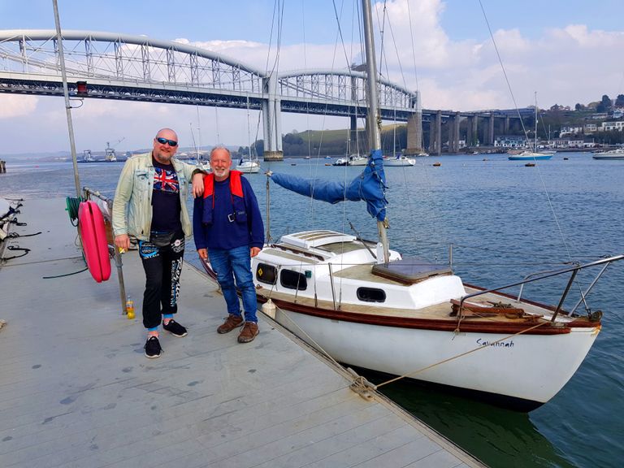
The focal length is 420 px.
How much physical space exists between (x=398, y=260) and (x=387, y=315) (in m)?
1.73

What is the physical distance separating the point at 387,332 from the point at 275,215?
1046 inches

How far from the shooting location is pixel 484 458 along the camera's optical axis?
19.4 ft

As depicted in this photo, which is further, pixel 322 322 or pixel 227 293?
pixel 322 322

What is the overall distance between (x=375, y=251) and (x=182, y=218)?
190 inches

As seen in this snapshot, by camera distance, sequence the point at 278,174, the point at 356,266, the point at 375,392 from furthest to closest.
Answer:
the point at 278,174 > the point at 356,266 > the point at 375,392

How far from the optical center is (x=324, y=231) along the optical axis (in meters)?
9.74

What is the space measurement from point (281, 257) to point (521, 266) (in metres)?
11.3

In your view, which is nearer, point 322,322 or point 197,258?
point 322,322

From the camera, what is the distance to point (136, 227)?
4.75 meters

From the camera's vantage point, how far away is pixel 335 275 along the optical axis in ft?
24.9

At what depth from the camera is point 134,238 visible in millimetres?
4879

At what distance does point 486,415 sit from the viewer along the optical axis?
674cm

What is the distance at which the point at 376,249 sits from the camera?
872 cm

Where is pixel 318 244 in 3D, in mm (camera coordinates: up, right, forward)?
(-230, 145, 8750)

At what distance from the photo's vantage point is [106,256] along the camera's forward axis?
5938mm

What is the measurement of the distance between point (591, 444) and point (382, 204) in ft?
16.2

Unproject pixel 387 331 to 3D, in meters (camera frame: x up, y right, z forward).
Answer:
(-1.52, 1.19, 6.54)

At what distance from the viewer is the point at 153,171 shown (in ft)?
15.6

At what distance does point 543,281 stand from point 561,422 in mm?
7949

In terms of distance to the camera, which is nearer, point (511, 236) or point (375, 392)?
point (375, 392)

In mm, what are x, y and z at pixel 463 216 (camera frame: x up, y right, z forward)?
(1207, 10466, 28859)

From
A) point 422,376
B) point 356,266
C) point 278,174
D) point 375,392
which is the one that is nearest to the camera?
point 375,392
